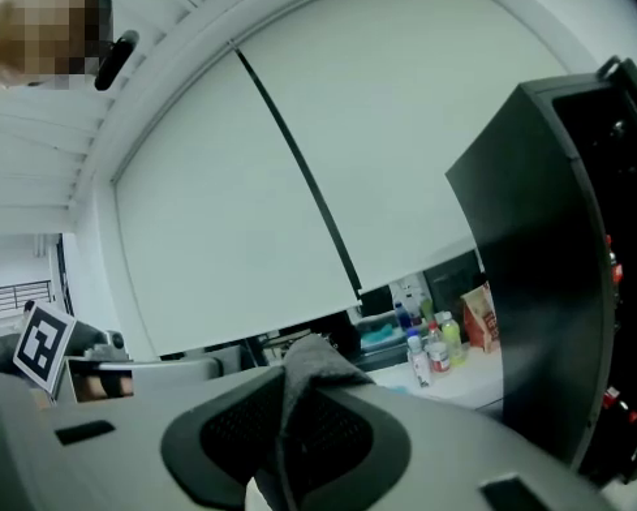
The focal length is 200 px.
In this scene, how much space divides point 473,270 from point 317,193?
3.032 ft

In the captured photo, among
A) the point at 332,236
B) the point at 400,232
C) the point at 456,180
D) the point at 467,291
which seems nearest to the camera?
the point at 456,180

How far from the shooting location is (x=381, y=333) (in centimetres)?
121.2

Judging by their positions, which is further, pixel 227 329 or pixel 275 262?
pixel 227 329

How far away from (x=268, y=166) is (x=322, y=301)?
0.664m

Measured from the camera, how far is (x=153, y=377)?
0.353ft

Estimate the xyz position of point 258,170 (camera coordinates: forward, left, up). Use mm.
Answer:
(879, 277, 414)

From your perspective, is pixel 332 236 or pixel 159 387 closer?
pixel 159 387

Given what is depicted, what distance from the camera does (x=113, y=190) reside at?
52.08 inches

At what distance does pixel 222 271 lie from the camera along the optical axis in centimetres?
95.2

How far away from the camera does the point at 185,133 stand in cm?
101.9

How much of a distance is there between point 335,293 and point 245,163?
2.491ft

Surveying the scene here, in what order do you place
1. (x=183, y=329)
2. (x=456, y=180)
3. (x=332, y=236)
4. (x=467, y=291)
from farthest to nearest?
(x=183, y=329) → (x=467, y=291) → (x=332, y=236) → (x=456, y=180)

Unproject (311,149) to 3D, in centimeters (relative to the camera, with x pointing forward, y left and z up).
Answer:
(81.5, 1.9, 46.4)

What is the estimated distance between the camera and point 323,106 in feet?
2.603

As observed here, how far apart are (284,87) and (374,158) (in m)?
0.606

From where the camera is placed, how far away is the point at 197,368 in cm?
13.2

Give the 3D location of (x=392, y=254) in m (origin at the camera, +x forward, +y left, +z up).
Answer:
(0.747, -0.285, 0.005)

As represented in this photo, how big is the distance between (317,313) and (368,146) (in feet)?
2.379

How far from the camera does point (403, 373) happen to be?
0.731 metres

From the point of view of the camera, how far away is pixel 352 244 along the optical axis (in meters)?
0.785

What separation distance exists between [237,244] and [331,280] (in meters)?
0.494

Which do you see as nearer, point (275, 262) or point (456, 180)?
point (456, 180)
